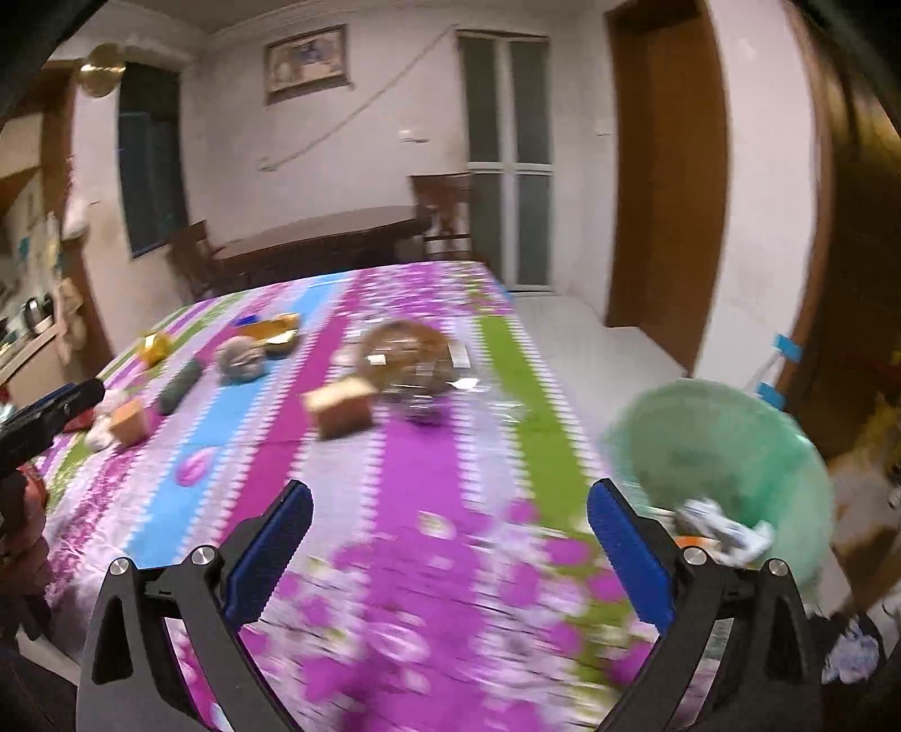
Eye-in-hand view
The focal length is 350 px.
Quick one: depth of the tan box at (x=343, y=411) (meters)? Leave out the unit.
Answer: 0.252
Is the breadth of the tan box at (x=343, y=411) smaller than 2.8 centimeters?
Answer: no
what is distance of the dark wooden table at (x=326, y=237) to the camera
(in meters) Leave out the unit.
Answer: 1.181
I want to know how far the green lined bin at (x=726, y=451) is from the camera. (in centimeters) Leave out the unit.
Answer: 30.8
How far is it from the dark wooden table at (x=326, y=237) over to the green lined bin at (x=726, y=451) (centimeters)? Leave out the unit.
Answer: 134.8
